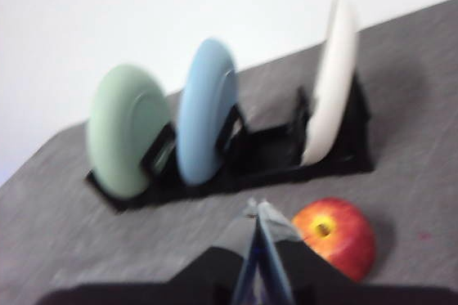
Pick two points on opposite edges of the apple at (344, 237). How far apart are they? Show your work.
Real size ≈ 7.2 cm
Edges: (310, 203), (372, 265)
Apparent size = √((372 - 310)² + (265 - 203)²) = 88 px
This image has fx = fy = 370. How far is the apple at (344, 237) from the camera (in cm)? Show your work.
Distance from the camera = focal length · real size / apparent size = 370 · 7.2 / 88 = 30.3 cm
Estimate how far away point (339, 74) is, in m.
0.341
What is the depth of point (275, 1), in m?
0.755
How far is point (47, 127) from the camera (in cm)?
108.6
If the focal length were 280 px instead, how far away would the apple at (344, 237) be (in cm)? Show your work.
Distance from the camera = focal length · real size / apparent size = 280 · 7.2 / 88 = 22.9 cm
